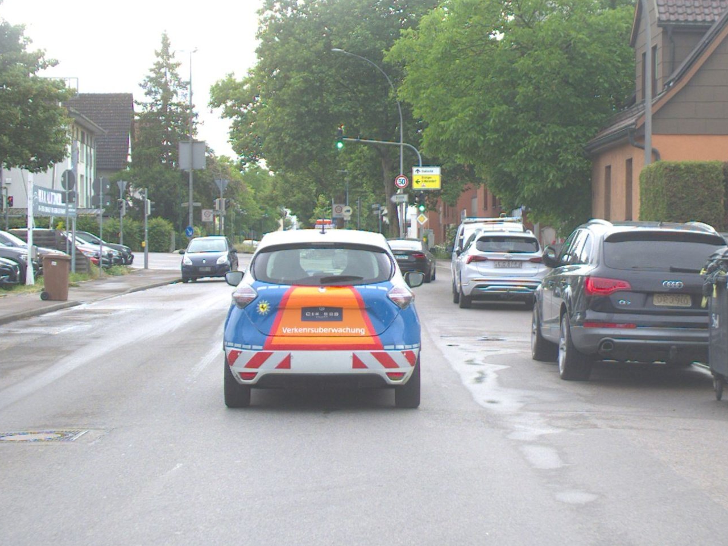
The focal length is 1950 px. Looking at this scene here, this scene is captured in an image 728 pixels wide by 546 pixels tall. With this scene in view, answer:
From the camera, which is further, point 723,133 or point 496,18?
point 496,18

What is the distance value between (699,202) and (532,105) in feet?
50.6

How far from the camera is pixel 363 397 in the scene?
53.7 feet

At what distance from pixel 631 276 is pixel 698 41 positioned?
2596 centimetres

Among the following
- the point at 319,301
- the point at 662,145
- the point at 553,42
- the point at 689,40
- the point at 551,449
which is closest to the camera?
the point at 551,449

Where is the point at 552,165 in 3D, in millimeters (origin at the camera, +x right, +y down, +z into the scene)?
(4962, -2797, 51195)

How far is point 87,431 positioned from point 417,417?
276 centimetres

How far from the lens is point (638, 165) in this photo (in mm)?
46467

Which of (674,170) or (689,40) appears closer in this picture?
(674,170)

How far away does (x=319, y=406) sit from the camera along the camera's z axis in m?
16.0

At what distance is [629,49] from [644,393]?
3520 cm

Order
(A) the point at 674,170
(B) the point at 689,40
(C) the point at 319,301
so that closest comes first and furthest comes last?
(C) the point at 319,301
(A) the point at 674,170
(B) the point at 689,40

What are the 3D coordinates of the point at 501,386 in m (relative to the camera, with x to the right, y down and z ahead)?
(1.44, 1.17, 20.29)

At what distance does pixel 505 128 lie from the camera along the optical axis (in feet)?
169

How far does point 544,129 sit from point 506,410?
34.4m

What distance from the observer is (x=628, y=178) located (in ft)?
162

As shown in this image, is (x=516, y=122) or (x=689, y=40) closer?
(x=689, y=40)

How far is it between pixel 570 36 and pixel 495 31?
2.62m

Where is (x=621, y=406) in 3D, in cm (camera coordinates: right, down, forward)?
(243, 125, 1838)

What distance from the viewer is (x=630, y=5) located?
55504 mm

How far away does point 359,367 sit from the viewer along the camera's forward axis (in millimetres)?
15953

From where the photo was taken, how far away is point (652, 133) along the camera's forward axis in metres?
42.2

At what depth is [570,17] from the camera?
164 ft
